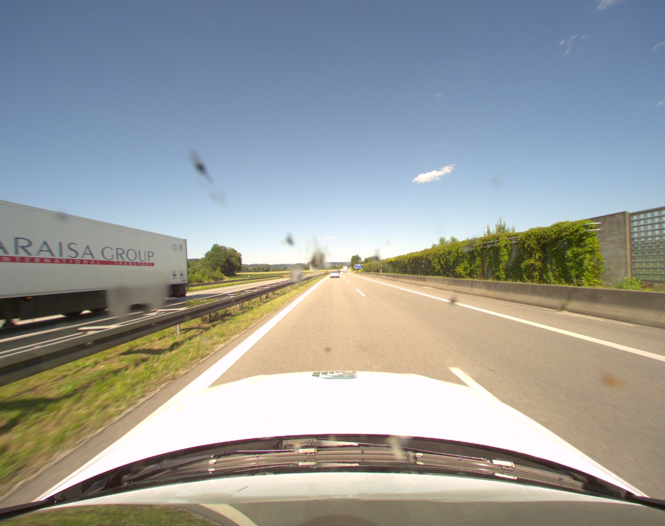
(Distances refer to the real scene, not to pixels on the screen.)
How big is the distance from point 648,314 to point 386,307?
722 centimetres

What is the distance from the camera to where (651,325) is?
6.95m

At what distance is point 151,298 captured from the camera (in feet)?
47.7

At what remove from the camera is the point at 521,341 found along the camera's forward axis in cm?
575

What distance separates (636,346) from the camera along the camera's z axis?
523cm

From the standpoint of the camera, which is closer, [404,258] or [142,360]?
[142,360]

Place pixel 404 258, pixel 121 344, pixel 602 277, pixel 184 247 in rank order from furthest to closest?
pixel 404 258 > pixel 184 247 > pixel 602 277 > pixel 121 344

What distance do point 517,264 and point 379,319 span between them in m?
11.1

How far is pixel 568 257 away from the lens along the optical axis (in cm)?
1167

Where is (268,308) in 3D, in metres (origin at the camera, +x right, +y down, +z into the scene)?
(-2.49, 1.77, 10.60)

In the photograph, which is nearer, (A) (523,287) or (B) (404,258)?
(A) (523,287)

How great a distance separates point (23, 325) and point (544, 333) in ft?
48.3

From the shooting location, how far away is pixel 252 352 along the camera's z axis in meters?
5.30

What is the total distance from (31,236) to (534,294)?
60.1 ft

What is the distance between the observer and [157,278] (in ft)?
48.9

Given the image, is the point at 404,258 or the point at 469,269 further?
the point at 404,258

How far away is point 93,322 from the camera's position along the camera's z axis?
10.6 m

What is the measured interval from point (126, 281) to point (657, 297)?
740 inches

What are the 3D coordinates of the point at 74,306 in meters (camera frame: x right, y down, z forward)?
(-9.71, 1.63, 10.21)

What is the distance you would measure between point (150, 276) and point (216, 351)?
1152cm

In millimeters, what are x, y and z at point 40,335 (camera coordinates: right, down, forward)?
(-9219, 2250, 8519)

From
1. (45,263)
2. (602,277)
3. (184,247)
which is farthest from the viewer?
(184,247)

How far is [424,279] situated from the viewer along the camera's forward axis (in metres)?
25.2
